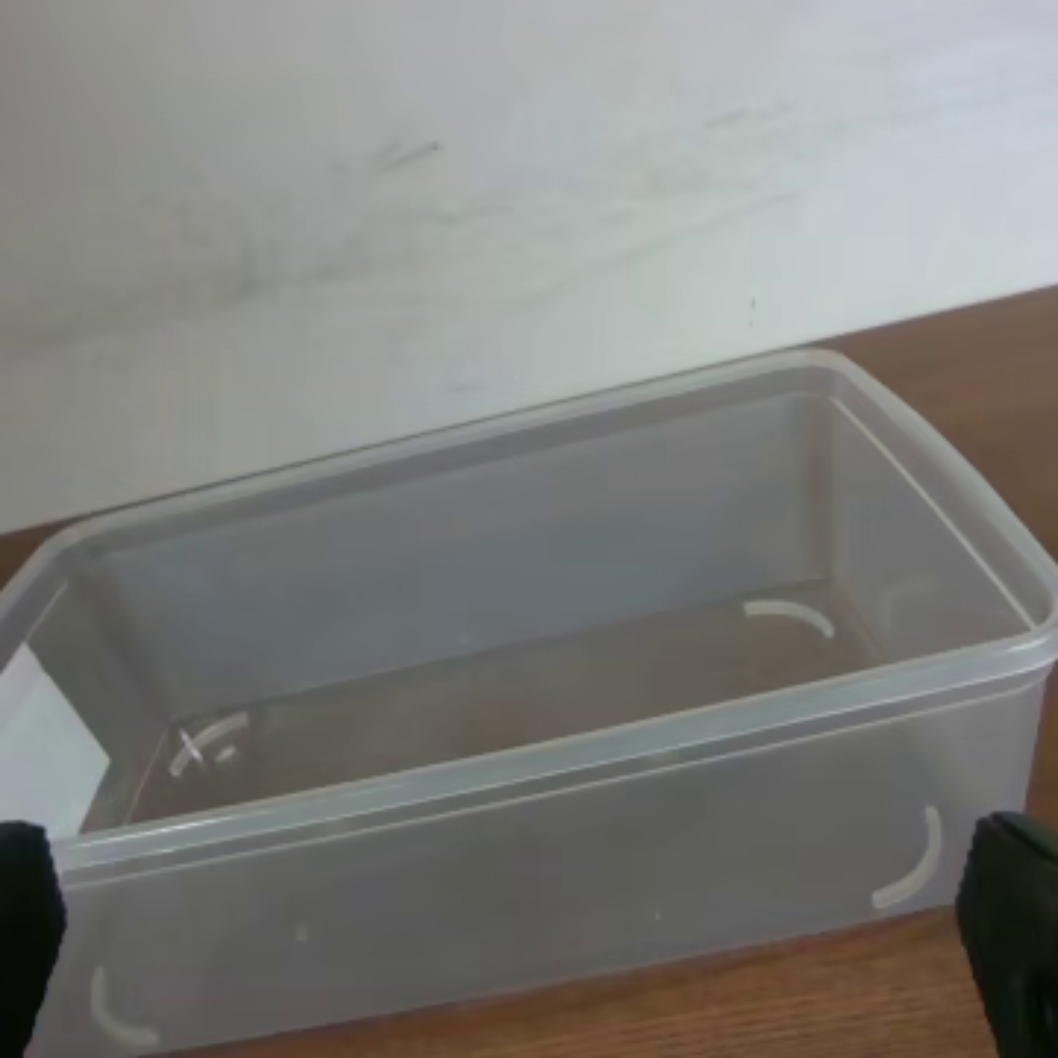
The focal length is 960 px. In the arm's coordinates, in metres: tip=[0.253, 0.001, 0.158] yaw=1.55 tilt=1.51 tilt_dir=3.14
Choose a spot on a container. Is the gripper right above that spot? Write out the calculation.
Container: at (524, 700)
Spot straight below the gripper: below the picture
Gap right in the picture ≈ -0.037 m
Gap up in the picture ≈ 0.228 m
Picture right, in the arm's axes = (cos(yaw), sin(yaw)) = (cos(1.55), sin(1.55)) = (0.021, 1.000)
Picture up, in the arm's axes = (-sin(yaw), cos(yaw)) = (-1.000, 0.021)
Move = gap right × picture right + gap up × picture up = -0.037 × (0.021, 1.000) + 0.228 × (-1.000, 0.021) = (-0.229, -0.032) m
New position = tip + move = (0.253, 0.001) + (-0.229, -0.032) = (0.024, -0.031) m
Length of the move = √((-0.229)² + (-0.032)²) = 0.231 m
Lined up (within 0.02 m)? 0.231 ≥ 0.02, so no
